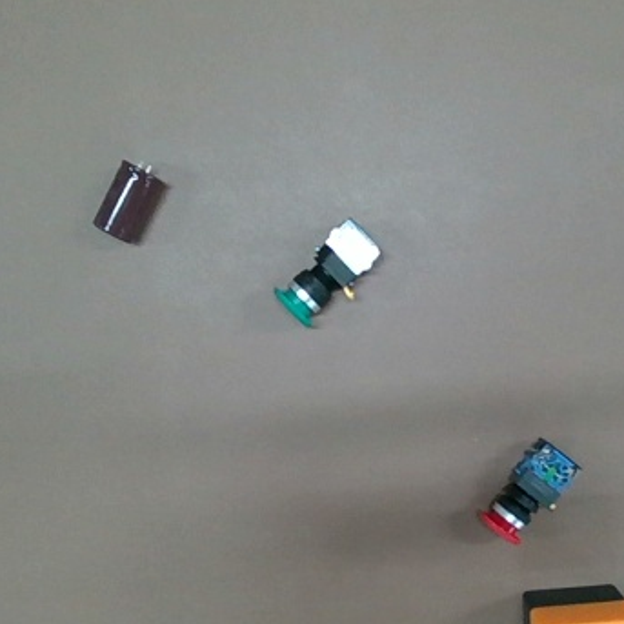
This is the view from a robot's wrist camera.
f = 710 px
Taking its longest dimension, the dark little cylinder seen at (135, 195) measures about 5.2 centimetres.
